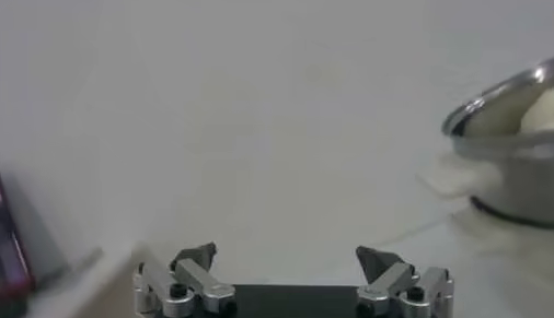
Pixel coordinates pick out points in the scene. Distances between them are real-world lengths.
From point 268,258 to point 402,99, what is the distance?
1.195 feet

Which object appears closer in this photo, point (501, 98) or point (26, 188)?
point (501, 98)

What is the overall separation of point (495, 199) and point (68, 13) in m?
0.688

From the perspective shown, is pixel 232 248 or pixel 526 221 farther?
pixel 232 248

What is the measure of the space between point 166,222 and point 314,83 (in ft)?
1.203

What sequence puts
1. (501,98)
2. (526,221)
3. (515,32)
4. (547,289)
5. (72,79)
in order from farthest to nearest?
1. (72,79)
2. (515,32)
3. (501,98)
4. (547,289)
5. (526,221)

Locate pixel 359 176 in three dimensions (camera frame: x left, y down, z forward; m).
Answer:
(-0.143, 0.030, 0.625)

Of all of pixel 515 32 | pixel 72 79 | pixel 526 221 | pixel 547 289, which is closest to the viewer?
pixel 526 221

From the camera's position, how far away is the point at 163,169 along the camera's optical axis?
64.9cm

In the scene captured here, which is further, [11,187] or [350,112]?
[11,187]

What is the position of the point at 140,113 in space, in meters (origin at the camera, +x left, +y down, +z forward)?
(0.242, -0.081, 0.635)

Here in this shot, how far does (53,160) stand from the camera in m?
0.661

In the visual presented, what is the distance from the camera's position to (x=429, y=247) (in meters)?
0.565

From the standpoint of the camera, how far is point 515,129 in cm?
39.7

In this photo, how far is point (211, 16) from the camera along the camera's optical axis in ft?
1.966

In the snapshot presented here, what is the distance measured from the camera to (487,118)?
39.0 cm

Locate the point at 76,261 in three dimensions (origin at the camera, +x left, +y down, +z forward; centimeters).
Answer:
(38.9, 19.9, 68.6)

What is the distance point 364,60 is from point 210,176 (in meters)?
0.329

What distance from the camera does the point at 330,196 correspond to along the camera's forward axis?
2.083 ft

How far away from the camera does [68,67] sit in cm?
63.1

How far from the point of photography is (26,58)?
63.3 centimetres

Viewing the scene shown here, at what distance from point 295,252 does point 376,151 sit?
232 millimetres

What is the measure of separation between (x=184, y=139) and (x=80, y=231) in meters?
0.277
